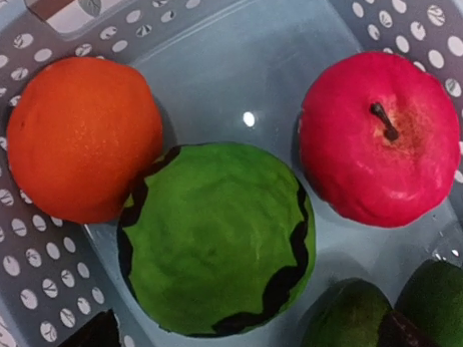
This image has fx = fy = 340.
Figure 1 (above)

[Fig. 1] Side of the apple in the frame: right.
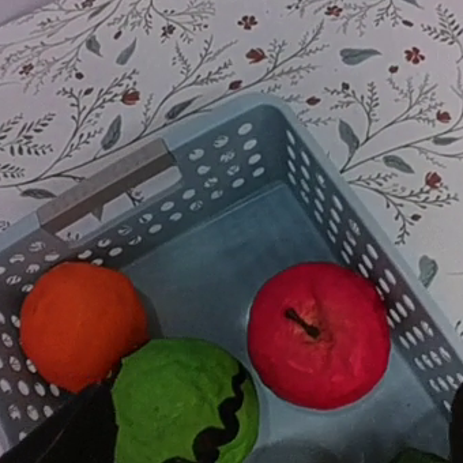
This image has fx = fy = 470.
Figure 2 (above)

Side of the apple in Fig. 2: right.
